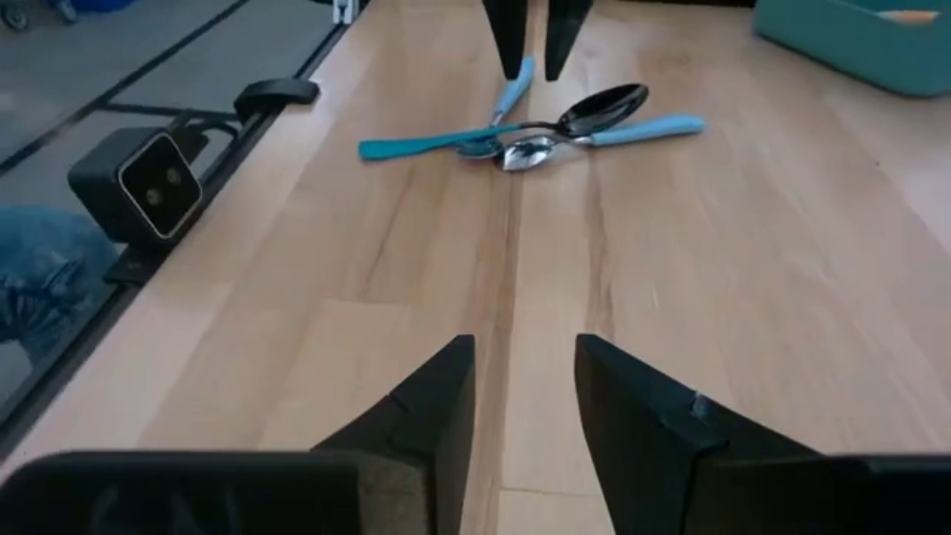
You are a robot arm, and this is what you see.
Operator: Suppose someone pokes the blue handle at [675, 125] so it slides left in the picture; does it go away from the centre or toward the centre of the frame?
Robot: toward the centre
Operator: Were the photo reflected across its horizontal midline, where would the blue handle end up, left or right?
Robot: right
